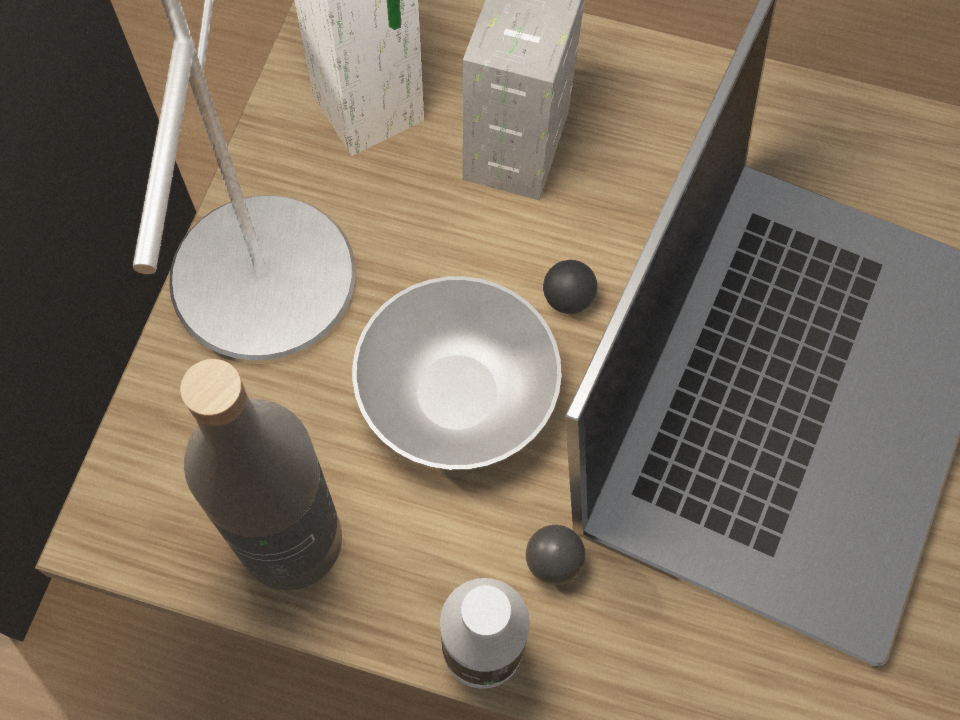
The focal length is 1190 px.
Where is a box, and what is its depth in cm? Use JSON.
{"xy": [518, 91], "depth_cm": 86.0}
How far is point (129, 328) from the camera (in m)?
1.58
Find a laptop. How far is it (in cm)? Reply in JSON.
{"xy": [773, 393], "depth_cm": 90.9}
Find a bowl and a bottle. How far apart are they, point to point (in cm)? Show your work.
Bowl: pixel (456, 373), depth ≈ 92.2 cm
Bottle: pixel (259, 480), depth ≈ 66.7 cm
Offset in the image plane ≈ 12.0 cm
Depth offset = 92.2 − 66.7 = 25.5 cm
Distance = √(offset in the image plane² + depth offset²) = √(12.0² + 25.5²) = 28.2 cm
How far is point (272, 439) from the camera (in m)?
0.66
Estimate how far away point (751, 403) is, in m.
0.91
